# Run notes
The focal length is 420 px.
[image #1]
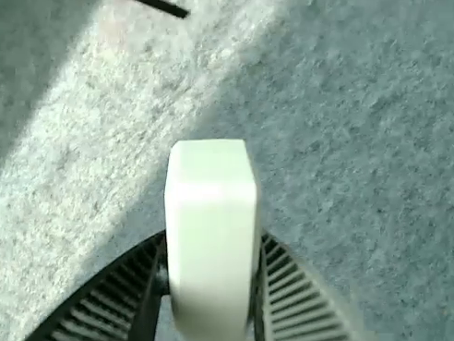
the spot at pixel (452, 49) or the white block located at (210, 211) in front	The white block located at (210, 211)
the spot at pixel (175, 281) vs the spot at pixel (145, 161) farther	The spot at pixel (145, 161)
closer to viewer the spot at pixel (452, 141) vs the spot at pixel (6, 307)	The spot at pixel (452, 141)
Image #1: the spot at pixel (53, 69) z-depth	23.9 centimeters
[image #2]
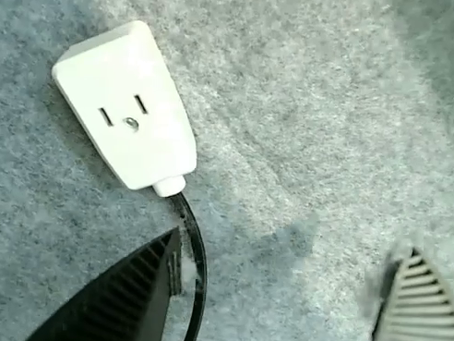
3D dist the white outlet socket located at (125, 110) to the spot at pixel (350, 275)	11.7 centimeters
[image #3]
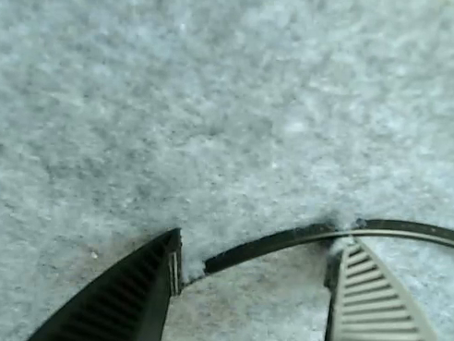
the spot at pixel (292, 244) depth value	11.8 centimeters
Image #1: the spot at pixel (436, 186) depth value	23.6 centimeters
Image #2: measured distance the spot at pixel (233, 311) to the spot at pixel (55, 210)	8.9 centimeters
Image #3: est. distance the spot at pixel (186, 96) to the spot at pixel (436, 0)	5.1 centimeters
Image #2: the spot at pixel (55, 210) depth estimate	16.2 centimeters
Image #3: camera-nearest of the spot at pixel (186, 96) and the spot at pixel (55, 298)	The spot at pixel (186, 96)
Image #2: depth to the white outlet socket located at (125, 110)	12.9 centimeters
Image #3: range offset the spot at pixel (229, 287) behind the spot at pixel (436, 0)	5.3 centimeters
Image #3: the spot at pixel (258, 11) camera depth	8.0 centimeters
